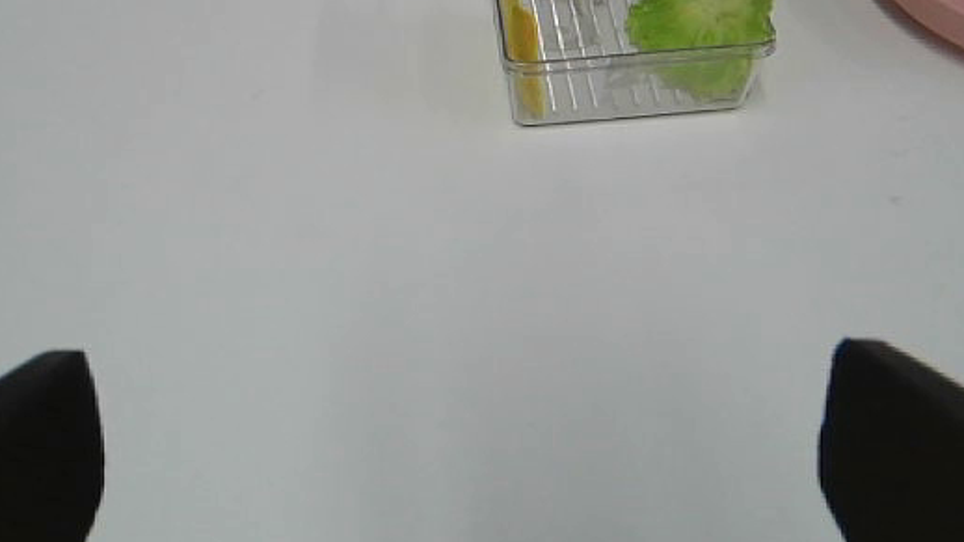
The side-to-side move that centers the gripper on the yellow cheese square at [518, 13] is 1.4 inches to the right.
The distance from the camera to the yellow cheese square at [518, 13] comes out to 18.3 inches.
